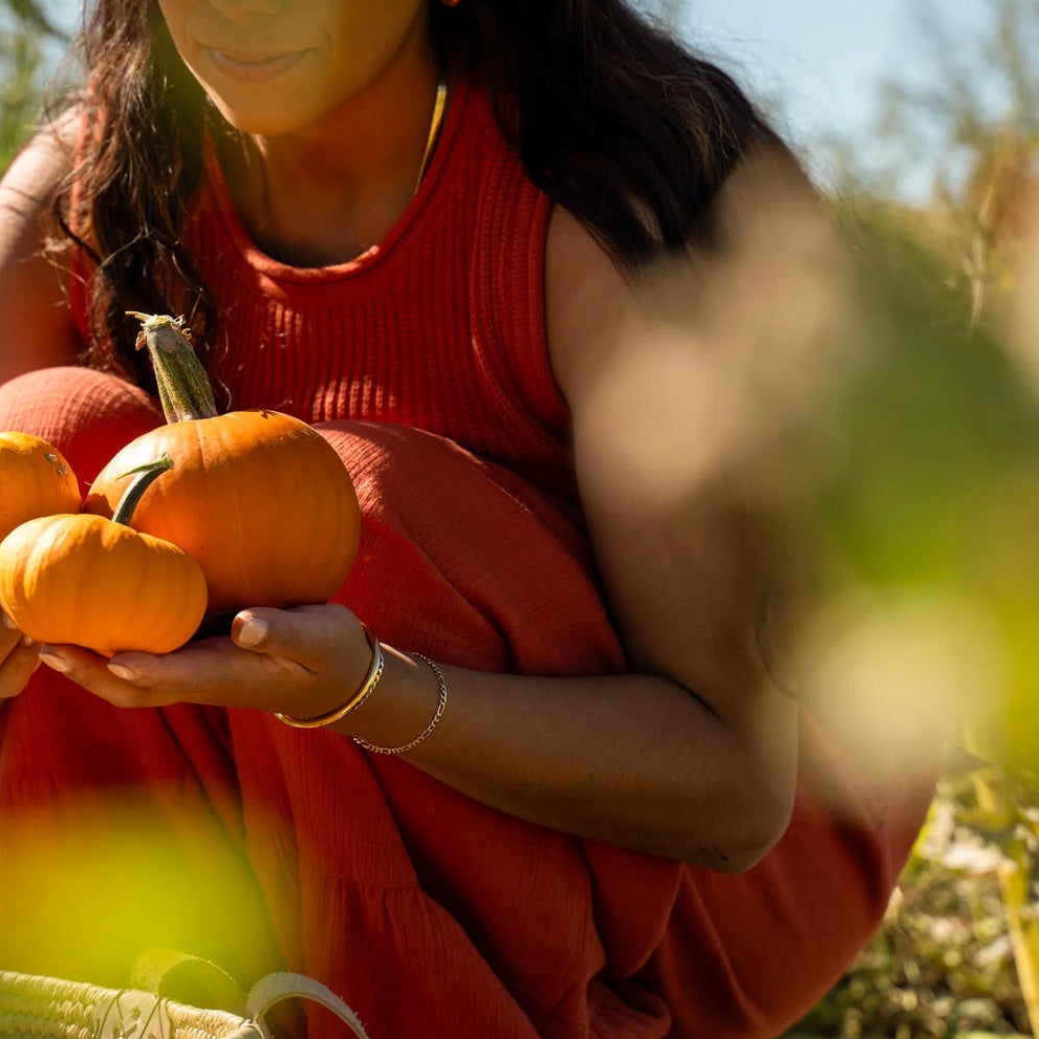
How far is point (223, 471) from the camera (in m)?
1.99
